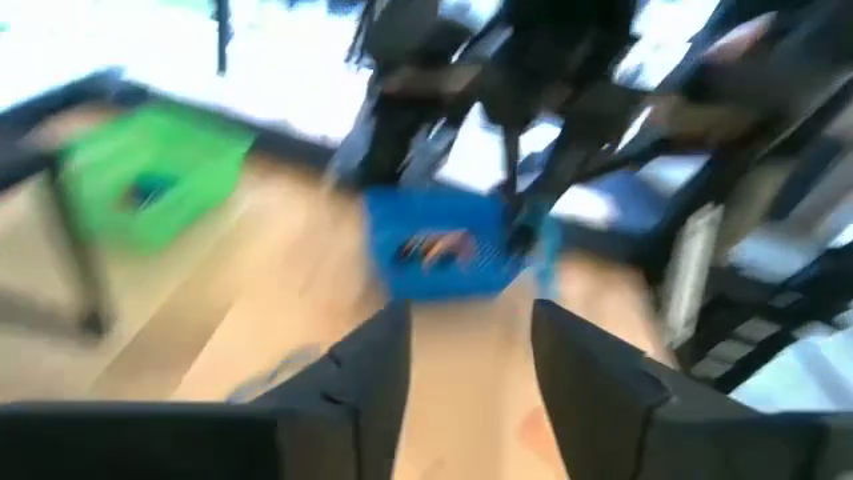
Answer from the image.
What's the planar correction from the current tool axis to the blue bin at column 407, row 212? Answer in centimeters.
Left by 4 centimetres / down by 7 centimetres.
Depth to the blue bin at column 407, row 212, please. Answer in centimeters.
~46 centimetres.
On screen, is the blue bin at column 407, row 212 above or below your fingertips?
Above.
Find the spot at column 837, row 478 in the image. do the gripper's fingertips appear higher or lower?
Higher.
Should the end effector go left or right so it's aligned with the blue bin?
Left.
